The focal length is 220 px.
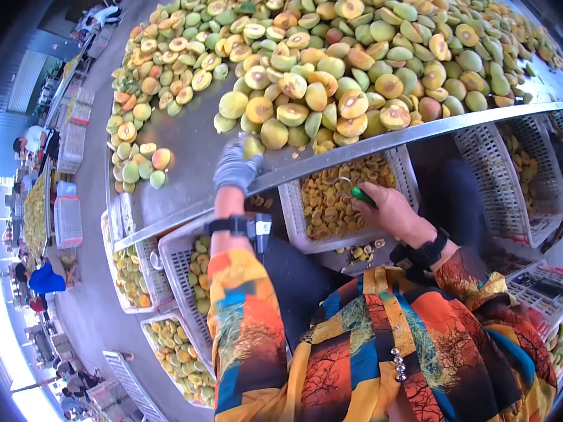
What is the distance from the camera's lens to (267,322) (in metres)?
0.278

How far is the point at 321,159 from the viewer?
374mm

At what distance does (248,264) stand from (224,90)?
0.492m

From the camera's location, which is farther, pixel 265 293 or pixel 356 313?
pixel 265 293

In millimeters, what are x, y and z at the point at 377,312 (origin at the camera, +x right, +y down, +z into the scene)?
(131, 138, 254)

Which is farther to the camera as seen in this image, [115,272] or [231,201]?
[115,272]

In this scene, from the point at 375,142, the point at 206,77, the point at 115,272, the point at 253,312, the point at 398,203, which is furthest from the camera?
the point at 115,272

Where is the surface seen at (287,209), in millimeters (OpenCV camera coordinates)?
(17, -4, 588)

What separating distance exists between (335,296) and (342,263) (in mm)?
435

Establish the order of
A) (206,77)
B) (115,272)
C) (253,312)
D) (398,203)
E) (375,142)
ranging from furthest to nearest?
(115,272) → (206,77) → (375,142) → (398,203) → (253,312)

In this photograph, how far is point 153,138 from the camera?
60.8 centimetres

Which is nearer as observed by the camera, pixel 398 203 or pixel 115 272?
pixel 398 203

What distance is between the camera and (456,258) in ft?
0.787

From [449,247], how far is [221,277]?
1.150 feet

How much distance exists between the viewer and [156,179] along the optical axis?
21.91 inches

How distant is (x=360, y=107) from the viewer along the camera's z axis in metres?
0.325

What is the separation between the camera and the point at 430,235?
0.873 ft

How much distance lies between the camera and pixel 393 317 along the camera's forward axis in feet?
0.745

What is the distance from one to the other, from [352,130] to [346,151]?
4.0 centimetres

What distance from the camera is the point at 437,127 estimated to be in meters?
0.301

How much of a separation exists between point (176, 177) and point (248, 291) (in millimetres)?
411

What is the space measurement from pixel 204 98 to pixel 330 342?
662mm

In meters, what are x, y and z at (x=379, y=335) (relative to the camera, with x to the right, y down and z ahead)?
(0.115, 0.147, 0.208)
